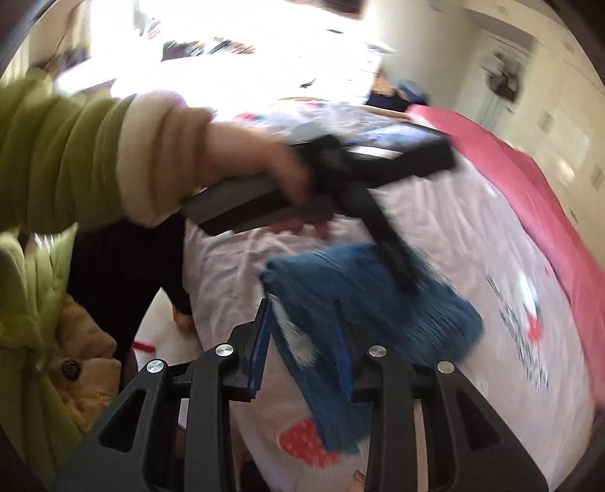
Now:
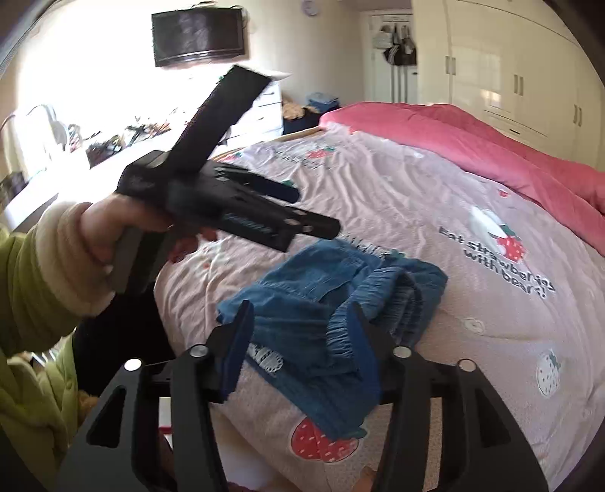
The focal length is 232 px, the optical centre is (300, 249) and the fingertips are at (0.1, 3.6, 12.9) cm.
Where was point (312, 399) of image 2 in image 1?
[332, 405]
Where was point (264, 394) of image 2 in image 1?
[276, 378]
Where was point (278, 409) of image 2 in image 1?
[285, 398]
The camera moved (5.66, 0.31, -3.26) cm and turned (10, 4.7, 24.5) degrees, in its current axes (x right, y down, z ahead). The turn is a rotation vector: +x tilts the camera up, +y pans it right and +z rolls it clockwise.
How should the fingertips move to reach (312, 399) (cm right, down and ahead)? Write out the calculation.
Same point in image 1: (332, 405)
Lens distortion: too large to triangulate
Depth ≈ 17.1 cm
Right of the camera ≈ 1.1 cm
Down from the camera ≈ 13.0 cm
Offset = (right, down, depth) - fingertips = (1.1, 13.0, 17.1) - (0.1, 3.6, 12.9) = (1.0, 9.4, 4.2) cm
Between the fingers? no
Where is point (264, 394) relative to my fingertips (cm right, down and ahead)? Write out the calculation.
Same point in image 1: (276, 378)
Lens distortion: too large to triangulate
Depth ≈ 19.4 cm
Right of the camera ≈ -3.5 cm
Down from the camera ≈ 14.3 cm
Offset = (right, down, depth) - fingertips = (-3.5, 14.3, 19.4) - (0.1, 3.6, 12.9) = (-3.6, 10.7, 6.5) cm
Between the fingers? no
